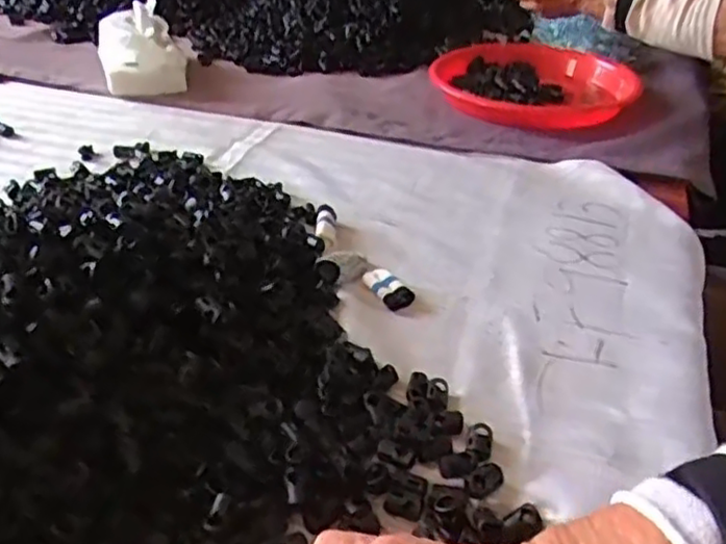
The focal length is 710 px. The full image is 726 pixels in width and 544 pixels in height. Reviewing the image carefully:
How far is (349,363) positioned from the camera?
0.423m

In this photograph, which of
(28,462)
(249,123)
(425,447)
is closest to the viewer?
(28,462)

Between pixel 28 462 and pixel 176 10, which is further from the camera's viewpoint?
pixel 176 10

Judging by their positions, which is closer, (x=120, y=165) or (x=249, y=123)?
(x=120, y=165)

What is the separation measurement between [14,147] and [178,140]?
163 mm

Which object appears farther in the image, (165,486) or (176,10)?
(176,10)

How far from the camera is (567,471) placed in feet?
1.240

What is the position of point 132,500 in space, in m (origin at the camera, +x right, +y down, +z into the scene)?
(-0.111, 0.111, 0.348)

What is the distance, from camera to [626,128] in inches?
26.98

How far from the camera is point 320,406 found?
399 mm

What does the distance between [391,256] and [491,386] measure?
0.522 ft

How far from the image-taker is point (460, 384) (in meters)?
0.434

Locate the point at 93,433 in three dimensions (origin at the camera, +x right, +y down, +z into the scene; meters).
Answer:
(-0.133, 0.080, 0.356)

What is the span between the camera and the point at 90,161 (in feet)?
2.252

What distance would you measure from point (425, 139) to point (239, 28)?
41.3 centimetres

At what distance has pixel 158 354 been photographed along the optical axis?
0.390 metres

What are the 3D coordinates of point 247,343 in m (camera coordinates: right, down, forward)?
(-0.067, 0.042, 0.414)

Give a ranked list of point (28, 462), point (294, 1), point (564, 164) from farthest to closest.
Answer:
point (294, 1), point (564, 164), point (28, 462)

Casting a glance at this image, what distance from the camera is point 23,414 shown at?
1.139ft

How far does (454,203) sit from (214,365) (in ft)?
0.972

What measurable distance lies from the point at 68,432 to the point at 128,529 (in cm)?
5.6

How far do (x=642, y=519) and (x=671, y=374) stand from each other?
0.196 m

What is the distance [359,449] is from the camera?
1.267 ft
